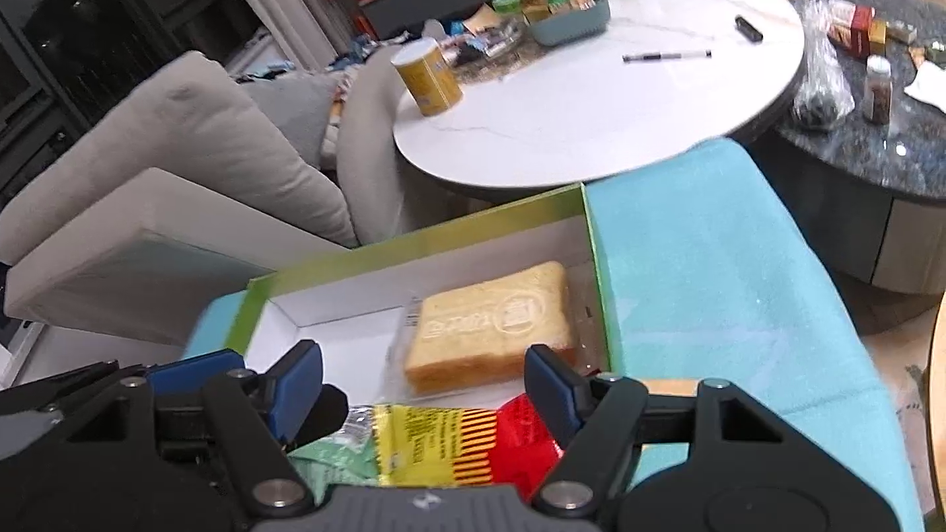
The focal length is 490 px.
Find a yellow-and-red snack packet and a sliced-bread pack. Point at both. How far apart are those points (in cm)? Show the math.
Yellow-and-red snack packet: at (444, 435), depth ≈ 23.7 cm
Sliced-bread pack: at (490, 323), depth ≈ 29.2 cm
Difference in the image plane ≈ 5.8 cm
Depth difference = 29.2 - 23.7 = 5.5 cm
Straight-line distance = √(difference in the image plane² + depth difference²) = √(5.8² + 5.5²) = 8.0 cm
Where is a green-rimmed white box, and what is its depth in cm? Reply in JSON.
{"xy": [417, 244], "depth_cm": 33.5}
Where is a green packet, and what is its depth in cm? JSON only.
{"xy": [331, 455], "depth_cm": 25.5}
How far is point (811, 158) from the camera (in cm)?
48.2
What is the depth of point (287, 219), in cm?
63.3
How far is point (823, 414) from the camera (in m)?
0.172
